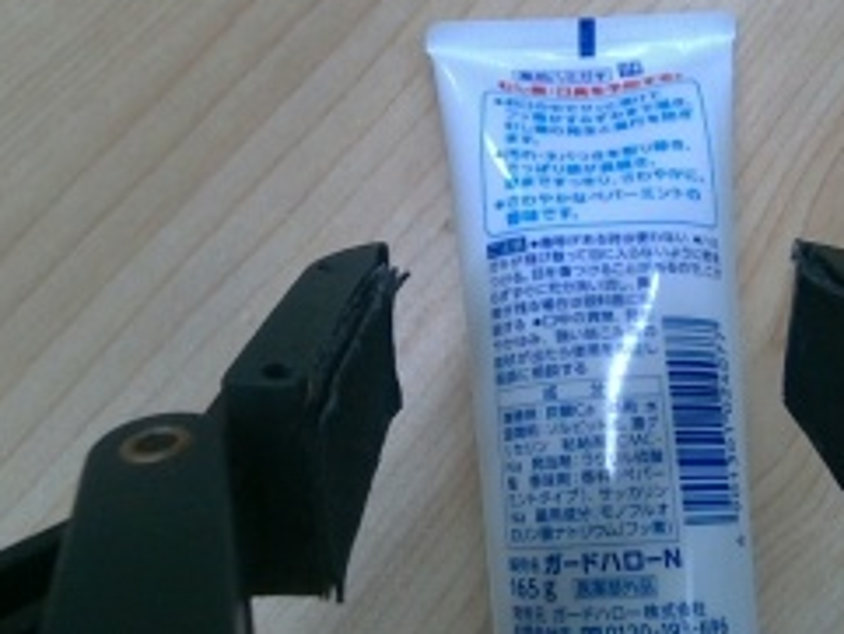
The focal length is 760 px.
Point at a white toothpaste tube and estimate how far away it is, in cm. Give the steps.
Location: (593, 166)
Endpoints: (479, 352), (738, 341)
Apparent size = √((738 − 479)² + (352 − 341)²) = 259 px
Actual size ≈ 4.3 cm
Distance = focal length × actual size / apparent size = 760 × 4.3 / 259 = 12.6 cm
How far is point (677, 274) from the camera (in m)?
0.124
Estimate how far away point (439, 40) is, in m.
0.151
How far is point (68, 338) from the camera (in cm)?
15.1
